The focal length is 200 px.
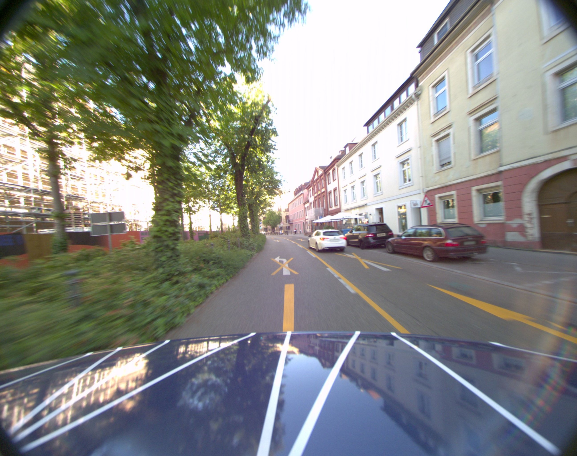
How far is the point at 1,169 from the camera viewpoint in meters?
15.7

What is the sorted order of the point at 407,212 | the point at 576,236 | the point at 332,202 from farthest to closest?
the point at 332,202
the point at 407,212
the point at 576,236

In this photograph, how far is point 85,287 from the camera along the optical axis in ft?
12.3

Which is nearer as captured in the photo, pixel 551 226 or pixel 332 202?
pixel 551 226

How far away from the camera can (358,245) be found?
14014mm

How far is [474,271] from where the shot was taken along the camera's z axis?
6.67m

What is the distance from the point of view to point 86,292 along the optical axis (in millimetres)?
3038

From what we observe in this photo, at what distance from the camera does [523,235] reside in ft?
27.3

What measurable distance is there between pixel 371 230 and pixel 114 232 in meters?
13.7

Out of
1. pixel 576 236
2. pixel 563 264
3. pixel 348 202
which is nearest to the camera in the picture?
pixel 563 264

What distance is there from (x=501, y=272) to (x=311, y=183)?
38642 millimetres

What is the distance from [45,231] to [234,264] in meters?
19.2

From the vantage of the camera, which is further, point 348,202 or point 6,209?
point 348,202

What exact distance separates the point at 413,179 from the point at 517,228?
7.26 m

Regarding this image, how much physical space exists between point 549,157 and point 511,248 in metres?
3.72

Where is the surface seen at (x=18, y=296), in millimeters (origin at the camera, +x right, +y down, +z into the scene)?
(-4707, 1153, 3523)

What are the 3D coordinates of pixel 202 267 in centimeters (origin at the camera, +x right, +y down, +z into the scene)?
(-273, 115, 630)

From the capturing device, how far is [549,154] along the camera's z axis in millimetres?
7367

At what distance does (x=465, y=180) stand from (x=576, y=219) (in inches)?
177

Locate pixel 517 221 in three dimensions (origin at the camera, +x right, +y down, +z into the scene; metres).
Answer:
(9.56, -0.35, 8.51)

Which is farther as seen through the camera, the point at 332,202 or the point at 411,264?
the point at 332,202

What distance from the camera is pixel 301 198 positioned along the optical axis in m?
56.5

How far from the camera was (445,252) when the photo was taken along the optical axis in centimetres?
720
